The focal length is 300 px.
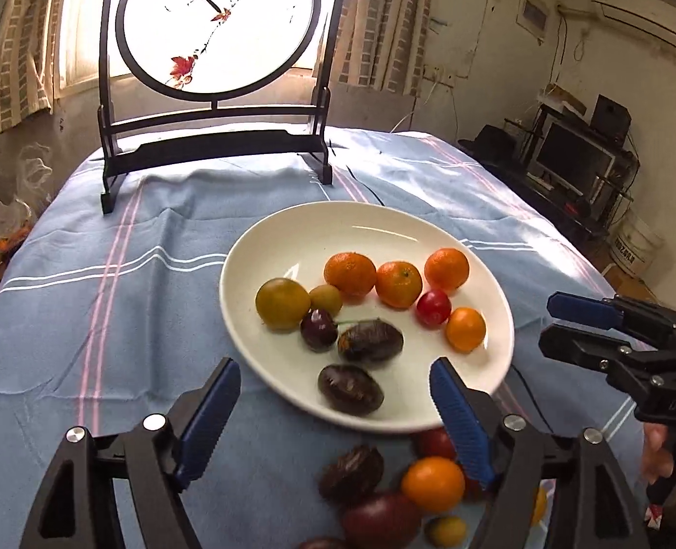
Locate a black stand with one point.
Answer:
(221, 29)

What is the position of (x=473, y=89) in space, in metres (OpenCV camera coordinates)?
(0.675, -0.926, 1.171)

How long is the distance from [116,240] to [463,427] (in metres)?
0.361

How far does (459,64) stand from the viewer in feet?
3.511

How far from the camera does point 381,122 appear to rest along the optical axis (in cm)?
117.0

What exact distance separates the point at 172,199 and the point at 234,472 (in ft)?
1.062

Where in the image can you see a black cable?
[527,388]

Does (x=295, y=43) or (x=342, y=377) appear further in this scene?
(x=295, y=43)

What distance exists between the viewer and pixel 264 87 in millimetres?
947

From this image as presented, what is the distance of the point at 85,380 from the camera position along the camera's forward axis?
156 mm

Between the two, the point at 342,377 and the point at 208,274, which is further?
the point at 208,274

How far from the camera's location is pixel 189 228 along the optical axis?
1.031 feet

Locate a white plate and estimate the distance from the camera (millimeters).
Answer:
(289, 238), 296 millimeters

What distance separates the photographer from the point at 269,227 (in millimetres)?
285

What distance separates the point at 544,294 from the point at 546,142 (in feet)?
4.814

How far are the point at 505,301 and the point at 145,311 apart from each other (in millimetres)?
319

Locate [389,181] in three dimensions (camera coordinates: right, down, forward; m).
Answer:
(0.089, -0.161, 0.497)

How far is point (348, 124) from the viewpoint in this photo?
114.5 centimetres

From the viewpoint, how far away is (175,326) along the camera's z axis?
21.2cm

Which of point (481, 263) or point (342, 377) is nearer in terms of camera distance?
point (342, 377)
